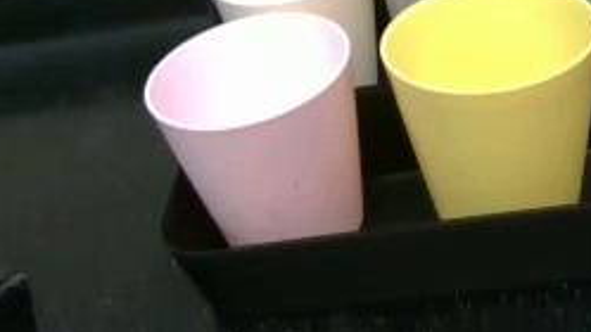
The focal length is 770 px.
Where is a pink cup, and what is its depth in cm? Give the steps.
Position in the image: (248, 88)
Opposite edges: (240, 19), (270, 240)
Size in the image = sqrt((270 - 240)^2 + (240 - 19)^2) = 223 px
Physical size ≈ 8.8 cm
Depth = focal length * physical size / size in the image = 770 * 8.8 / 223 = 30.4 cm
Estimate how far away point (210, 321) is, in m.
0.31
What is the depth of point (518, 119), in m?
0.24
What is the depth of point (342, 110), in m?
0.27
